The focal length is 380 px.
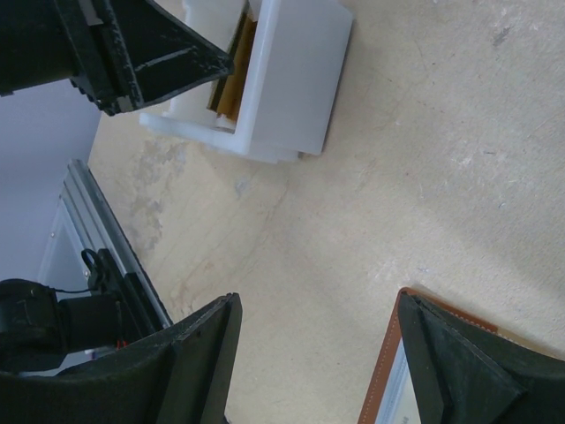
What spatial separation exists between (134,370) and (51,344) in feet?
1.382

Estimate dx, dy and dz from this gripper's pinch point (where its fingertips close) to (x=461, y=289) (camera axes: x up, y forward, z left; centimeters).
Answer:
(-1.6, 5.9, -8.6)

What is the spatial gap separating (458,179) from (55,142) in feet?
2.026

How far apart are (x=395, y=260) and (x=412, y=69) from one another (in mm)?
121

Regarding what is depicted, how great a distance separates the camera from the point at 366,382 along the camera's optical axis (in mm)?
250

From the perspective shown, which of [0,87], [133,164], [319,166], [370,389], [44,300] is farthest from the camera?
[133,164]

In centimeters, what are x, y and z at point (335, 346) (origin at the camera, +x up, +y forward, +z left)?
(-9.6, 26.9, -3.9)

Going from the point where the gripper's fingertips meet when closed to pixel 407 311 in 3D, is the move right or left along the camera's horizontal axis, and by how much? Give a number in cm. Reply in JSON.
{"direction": "right", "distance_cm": 2.9}

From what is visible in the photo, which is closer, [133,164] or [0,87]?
[0,87]

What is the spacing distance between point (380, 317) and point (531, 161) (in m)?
0.130

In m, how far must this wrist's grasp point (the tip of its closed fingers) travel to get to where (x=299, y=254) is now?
0.150

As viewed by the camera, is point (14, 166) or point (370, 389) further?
point (14, 166)

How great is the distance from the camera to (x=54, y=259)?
704 mm

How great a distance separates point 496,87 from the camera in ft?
0.647

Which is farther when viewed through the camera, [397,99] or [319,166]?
[319,166]

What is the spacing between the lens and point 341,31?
0.259 metres

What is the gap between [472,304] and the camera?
0.201 meters

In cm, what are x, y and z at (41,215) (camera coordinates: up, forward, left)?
(-0.7, 69.6, 40.6)

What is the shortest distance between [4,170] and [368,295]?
0.607m

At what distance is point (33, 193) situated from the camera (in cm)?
66.5

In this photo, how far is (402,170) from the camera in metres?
0.237

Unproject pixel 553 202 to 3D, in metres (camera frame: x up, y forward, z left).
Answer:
(0.005, 0.175, -0.134)

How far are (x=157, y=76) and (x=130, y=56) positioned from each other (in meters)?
0.020

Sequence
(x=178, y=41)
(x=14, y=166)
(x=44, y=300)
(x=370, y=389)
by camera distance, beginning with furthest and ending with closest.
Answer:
(x=14, y=166) > (x=44, y=300) > (x=178, y=41) > (x=370, y=389)

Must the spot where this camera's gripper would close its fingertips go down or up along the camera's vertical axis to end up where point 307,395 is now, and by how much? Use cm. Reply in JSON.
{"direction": "down", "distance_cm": 11.1}

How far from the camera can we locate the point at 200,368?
0.323 ft

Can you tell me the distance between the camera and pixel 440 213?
0.712 feet
